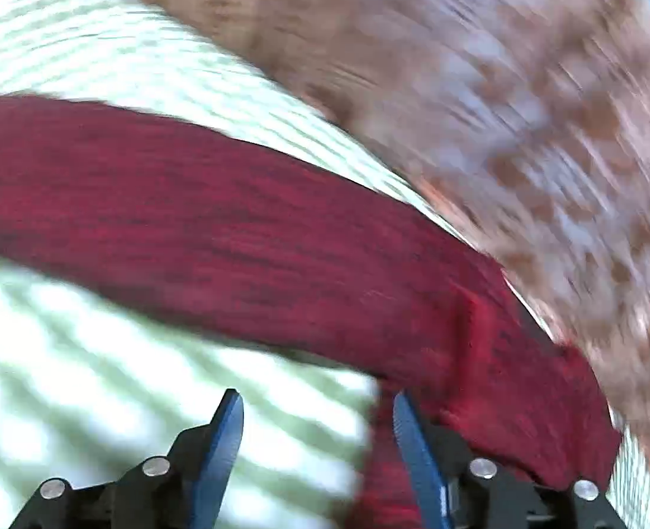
Query: Report the depth value at point (35, 118). Answer in centimeters.
Result: About 15.3cm.
Query: Which has more distance from the camera: point (202, 142) or point (97, 498)?
Result: Point (202, 142).
Query: Less than 8cm between the lens and point (196, 202)?
Result: No.
Query: distance from point (65, 156) to point (35, 118) (centimeters)?
Result: About 4.7cm.
